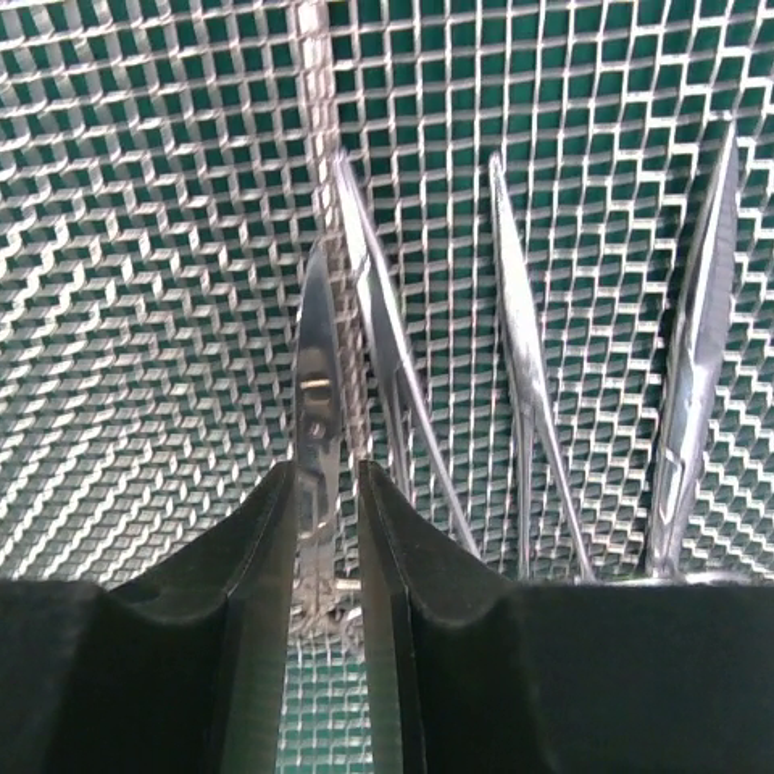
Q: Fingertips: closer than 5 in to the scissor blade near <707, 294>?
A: yes
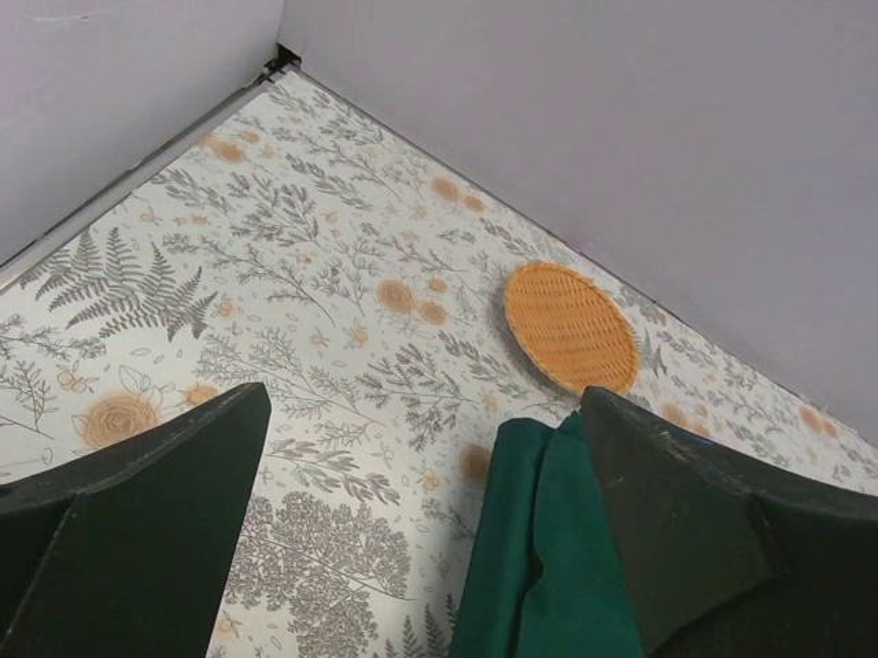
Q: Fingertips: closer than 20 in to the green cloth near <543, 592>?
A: yes
